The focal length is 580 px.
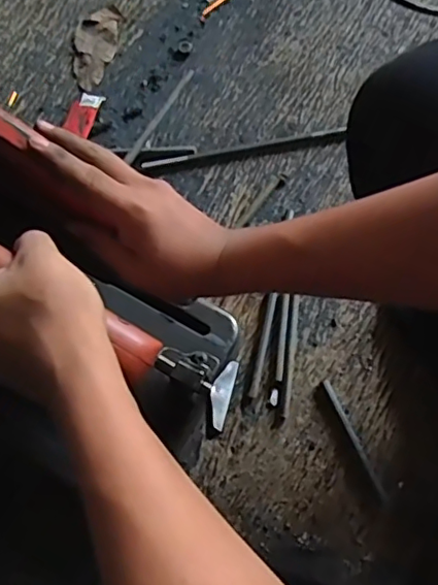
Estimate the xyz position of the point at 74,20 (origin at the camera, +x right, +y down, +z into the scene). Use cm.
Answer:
(-22.2, -41.9, 89.7)

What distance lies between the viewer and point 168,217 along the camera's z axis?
0.39 m

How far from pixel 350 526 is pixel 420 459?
0.11 metres

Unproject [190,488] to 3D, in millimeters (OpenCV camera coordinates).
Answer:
(-13, 88, 265)

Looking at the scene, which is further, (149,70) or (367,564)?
(149,70)

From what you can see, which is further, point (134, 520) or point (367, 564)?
point (367, 564)

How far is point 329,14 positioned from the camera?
875 millimetres

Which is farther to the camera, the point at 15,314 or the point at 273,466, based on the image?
the point at 273,466

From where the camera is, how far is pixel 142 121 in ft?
2.76

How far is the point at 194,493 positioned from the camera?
26.3cm

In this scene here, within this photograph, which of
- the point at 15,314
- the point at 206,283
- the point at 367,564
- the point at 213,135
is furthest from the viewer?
the point at 213,135

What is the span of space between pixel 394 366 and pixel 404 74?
16.37 inches

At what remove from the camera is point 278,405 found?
718mm

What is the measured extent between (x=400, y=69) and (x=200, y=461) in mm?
496

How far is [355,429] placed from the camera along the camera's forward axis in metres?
0.71

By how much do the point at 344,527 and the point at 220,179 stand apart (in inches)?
18.55

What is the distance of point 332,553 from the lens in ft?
2.21

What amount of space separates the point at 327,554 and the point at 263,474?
0.11 metres

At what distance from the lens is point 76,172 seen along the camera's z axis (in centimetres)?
37.1

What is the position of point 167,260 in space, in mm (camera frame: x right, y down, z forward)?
(-35, -22, 394)

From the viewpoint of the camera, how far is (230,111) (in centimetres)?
83.4

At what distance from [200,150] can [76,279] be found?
0.53 metres

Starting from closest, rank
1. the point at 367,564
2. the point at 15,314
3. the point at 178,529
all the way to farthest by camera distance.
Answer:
the point at 178,529 → the point at 15,314 → the point at 367,564
